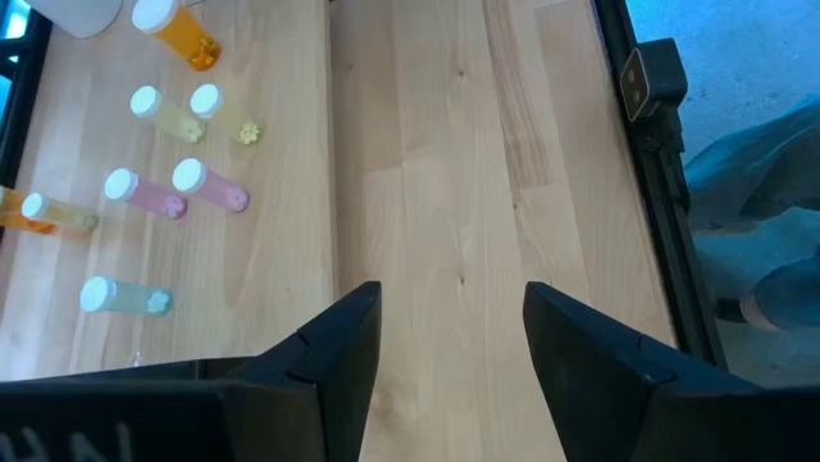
Tell me whether the small bottle located at column 195, row 180 needs to go down or up in the image to reach the orange bottle located at column 163, row 19.
up
Would the small bottle located at column 195, row 180 have to shift to the right or to the left to be centred horizontally in the shot?
right
If the gripper moves to the left, does it get farther from the orange bottle located at column 163, row 19? Yes or no?
no
